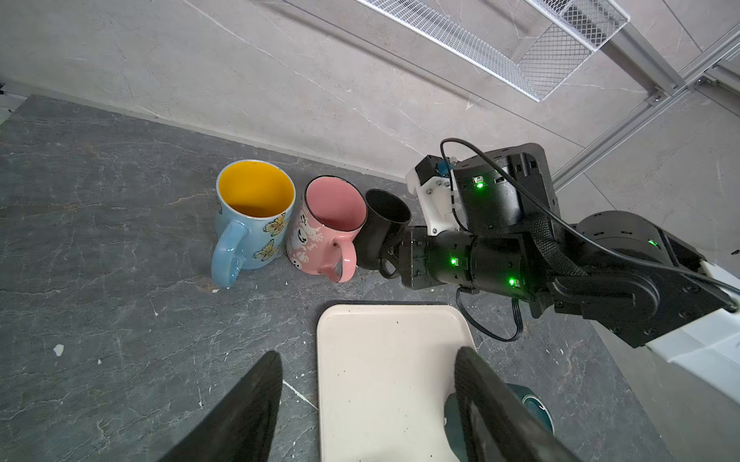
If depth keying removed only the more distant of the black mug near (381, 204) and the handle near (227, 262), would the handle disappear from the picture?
no
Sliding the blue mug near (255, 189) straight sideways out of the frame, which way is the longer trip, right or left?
right
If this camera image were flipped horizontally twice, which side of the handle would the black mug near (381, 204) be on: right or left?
right
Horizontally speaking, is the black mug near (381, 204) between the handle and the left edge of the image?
no
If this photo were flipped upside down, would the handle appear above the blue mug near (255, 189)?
yes
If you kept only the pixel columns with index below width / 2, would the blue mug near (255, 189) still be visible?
yes
